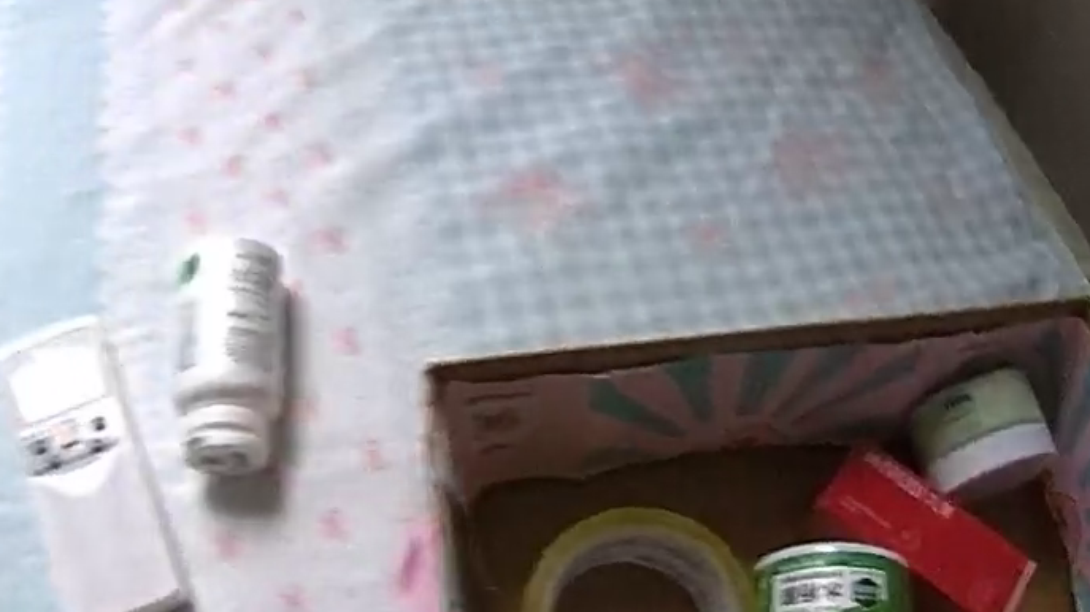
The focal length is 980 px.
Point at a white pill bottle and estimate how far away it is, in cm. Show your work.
Pixel: (226, 389)
Edges: (227, 476), (233, 237)
Apparent span = sqrt((233 - 227)**2 + (476 - 237)**2) = 239 px
Physical span ~ 11.3 cm
Depth = focal length * physical span / apparent span = 980 * 11.3 / 239 = 46.3 cm
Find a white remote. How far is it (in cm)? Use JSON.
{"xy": [111, 560], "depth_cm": 40.9}
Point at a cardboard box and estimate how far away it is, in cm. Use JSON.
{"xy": [729, 432], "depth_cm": 42.1}
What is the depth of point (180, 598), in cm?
40.8
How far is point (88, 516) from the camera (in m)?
0.418
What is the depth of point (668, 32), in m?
0.584
